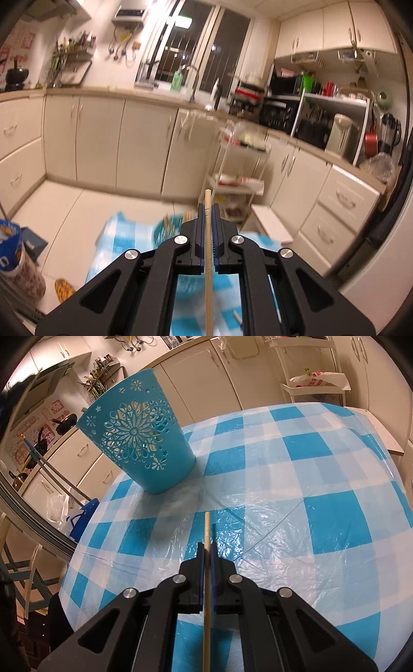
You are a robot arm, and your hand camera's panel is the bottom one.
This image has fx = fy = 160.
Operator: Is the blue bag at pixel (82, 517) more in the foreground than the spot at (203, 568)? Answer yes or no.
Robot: No.
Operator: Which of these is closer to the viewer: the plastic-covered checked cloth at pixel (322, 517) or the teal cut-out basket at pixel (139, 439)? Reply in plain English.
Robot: It looks like the plastic-covered checked cloth is nearer.
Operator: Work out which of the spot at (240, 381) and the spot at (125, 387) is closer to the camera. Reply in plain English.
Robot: The spot at (125, 387), by the look of it.
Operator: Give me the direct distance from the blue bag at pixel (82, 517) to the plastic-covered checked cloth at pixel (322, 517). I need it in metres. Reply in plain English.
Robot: I'd say 0.807 meters.
